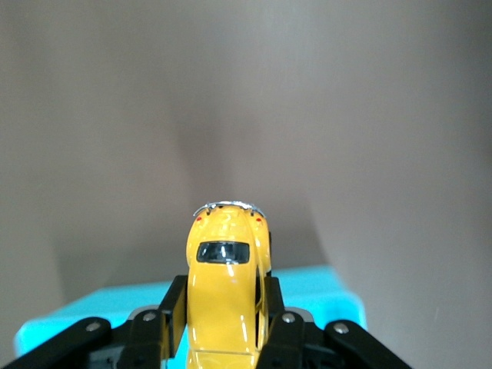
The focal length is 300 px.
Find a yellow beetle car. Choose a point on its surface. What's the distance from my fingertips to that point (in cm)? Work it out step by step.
Where the fingertips would meet: at (228, 294), depth ≈ 16.4 cm
Yellow beetle car: at (227, 245), depth ≈ 14.4 cm
Forward = object depth - fingertip depth = 14.4 - 16.4 = -2.0 cm
Right of the fingertips ≈ 0.1 cm
Down from the fingertips ≈ -3.1 cm
Distance = √(forward² + right² + down²) = √((-2.0)² + 0.1² + (-3.1)²) = 3.7 cm
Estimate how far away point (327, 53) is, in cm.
32.3
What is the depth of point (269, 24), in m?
0.329
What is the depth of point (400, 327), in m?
0.332
